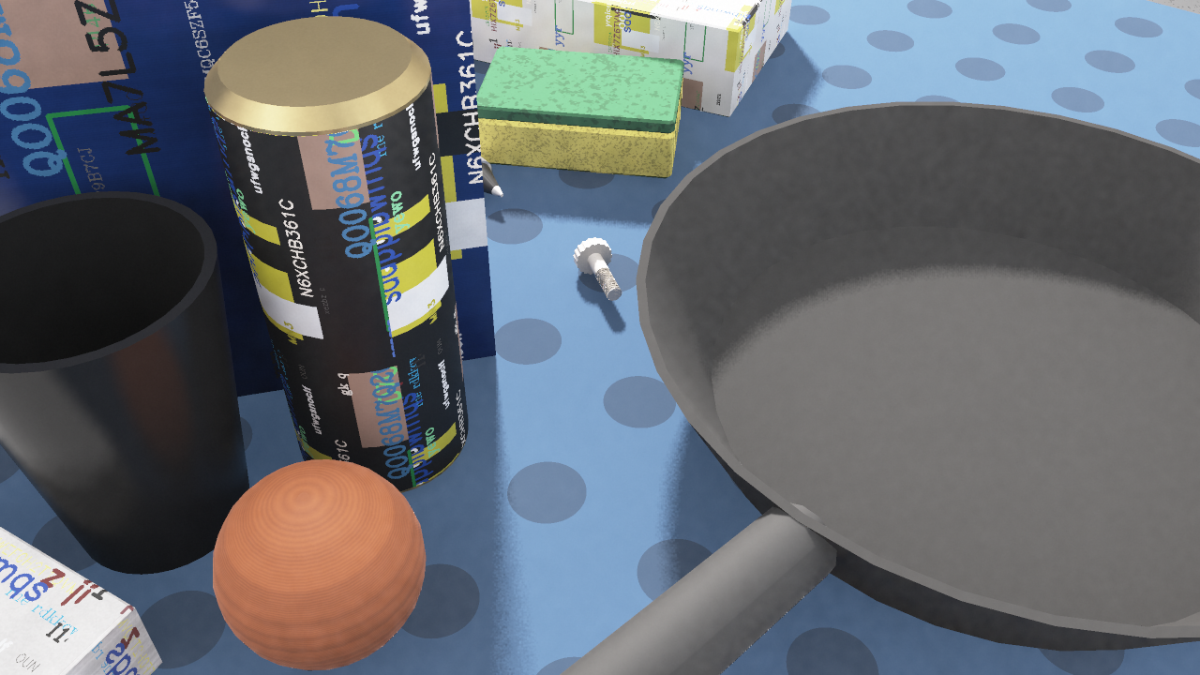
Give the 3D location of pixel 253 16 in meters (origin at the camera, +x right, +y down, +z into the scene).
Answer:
(-0.089, -0.082, 0.269)

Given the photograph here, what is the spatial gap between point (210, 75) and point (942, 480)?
23.7 cm

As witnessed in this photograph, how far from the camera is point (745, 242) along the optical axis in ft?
1.29

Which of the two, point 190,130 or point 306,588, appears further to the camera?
point 190,130

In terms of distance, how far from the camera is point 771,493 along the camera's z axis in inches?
10.51

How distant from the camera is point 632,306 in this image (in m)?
0.39

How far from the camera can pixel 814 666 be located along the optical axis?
0.922ft

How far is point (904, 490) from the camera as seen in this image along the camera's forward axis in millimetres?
321

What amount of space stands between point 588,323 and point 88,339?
0.537 feet

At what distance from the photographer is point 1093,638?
0.25 meters

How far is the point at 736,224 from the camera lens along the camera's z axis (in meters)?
0.39

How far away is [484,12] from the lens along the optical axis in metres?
0.51

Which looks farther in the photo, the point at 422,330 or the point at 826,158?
the point at 826,158

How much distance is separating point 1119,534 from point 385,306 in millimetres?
222

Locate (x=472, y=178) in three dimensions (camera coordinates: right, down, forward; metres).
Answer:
(-0.039, -0.048, 0.318)

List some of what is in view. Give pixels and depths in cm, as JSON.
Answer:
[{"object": "can", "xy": [347, 238], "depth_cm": 25.3}, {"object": "bolt", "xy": [597, 264], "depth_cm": 39.2}]

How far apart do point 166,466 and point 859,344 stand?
0.23 m
